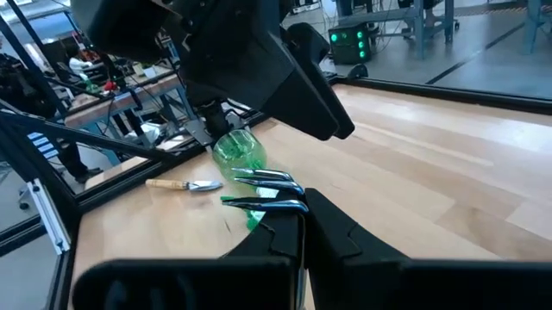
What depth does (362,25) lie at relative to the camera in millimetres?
3473

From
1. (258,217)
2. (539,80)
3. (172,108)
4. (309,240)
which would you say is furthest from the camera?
(172,108)

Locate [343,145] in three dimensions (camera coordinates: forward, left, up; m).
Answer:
(0.520, -0.128, 0.015)

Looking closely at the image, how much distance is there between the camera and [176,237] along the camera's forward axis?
1.422ft

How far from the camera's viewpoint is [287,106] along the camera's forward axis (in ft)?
0.454

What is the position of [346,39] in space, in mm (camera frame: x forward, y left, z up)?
(3550, -913, 1458)

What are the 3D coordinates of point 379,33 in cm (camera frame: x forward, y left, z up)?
(369.1, -138.7, 159.8)

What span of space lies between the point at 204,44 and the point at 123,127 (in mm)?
3340

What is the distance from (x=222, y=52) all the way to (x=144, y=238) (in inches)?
16.29

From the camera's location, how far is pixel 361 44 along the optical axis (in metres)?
3.473

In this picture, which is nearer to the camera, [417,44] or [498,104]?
[498,104]

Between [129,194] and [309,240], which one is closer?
[309,240]

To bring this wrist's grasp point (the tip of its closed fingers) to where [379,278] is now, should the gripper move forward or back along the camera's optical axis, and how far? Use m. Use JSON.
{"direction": "back", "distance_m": 0.065}

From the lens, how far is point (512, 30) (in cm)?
284.7

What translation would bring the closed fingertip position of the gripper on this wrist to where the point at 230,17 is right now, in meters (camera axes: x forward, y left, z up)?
(0.016, 0.030, 0.079)

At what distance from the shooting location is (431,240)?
0.303 m

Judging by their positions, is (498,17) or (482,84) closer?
(482,84)

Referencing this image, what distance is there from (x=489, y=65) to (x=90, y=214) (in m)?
2.972

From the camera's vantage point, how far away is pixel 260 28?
13.0 centimetres

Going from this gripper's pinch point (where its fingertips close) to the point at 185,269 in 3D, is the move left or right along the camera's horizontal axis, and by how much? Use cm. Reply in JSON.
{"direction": "left", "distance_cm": 2.2}

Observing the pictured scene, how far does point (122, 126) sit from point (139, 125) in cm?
31.1

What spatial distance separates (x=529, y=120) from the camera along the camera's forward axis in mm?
422

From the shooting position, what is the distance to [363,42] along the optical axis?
3.469 metres

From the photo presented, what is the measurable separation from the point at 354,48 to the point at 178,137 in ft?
10.844

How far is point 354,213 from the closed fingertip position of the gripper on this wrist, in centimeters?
28.4

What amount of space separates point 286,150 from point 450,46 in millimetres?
3277

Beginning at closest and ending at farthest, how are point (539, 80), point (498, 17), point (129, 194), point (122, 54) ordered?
point (122, 54)
point (129, 194)
point (539, 80)
point (498, 17)
